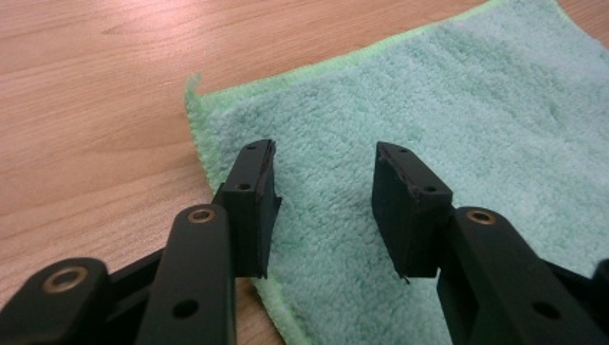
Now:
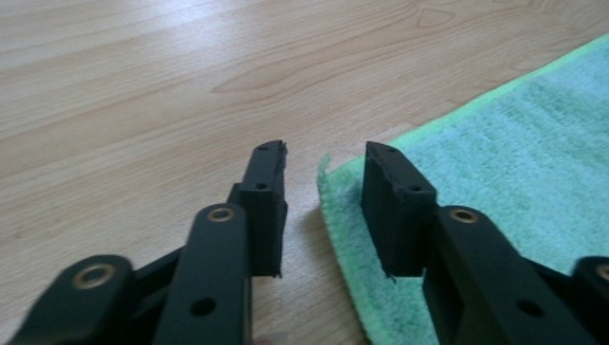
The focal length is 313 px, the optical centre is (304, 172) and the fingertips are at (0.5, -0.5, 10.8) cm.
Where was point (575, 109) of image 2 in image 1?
[476, 50]
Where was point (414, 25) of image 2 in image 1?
out of view
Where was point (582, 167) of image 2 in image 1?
[479, 103]
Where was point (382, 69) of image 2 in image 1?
[291, 15]
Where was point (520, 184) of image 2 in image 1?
[415, 117]
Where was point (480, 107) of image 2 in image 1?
[385, 47]
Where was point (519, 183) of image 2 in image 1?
[414, 116]
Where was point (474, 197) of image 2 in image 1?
[368, 129]
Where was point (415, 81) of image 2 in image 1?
[325, 26]
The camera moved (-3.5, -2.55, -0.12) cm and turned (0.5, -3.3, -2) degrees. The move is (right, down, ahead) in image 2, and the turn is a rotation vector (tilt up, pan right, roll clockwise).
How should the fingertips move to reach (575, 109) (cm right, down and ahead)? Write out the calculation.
Same point in image 1: (476, 50)
Lens distortion: small
Corrected for the turn = (476, 50) rotated by (-0.5, 3.3, 2) degrees = (504, 56)
Disparity in x = 504 - 575 = -71 px
Pixels from centre = 504 - 304 = 200 px
Depth = (focal length × move right - pixels from centre × move ahead) / disparity = (313 × (-3.5) - 200 × (-0.12)) / (-71) = (-1095.5 - (-24)) / (-71) = -1071.5 / (-71) = 15.1 cm
Right of the camera = (x - centre x) × depth / focal length = (575 - 304) × 15.1 / 313 = 13.1 cm
Down from the camera = (y - centre y) × depth / focal length = (109 - 172) × 15.1 / 313 = -3.0 cm
From the fingertips = (right, down, depth) - fingertips = (13.1, -3.0, 15.1) - (0.5, -0.5, 10.8) = (12.6, -2.5, 4.3) cm
If I closed now, would that point be between the fingertips? no
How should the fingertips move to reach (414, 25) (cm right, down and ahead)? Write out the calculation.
Same point in image 1: out of view, so can't triangulate
Depth by eye ≈ 18.2 cm
Right of the camera ≈ 6.4 cm
Down from the camera ≈ -8.7 cm
From the fingertips = (right, down, depth) - fingertips = (6.4, -8.7, 18.2) - (0.5, -0.5, 10.8) = (5.9, -8.2, 7.4) cm
If I closed now, would that point be between the fingertips? no
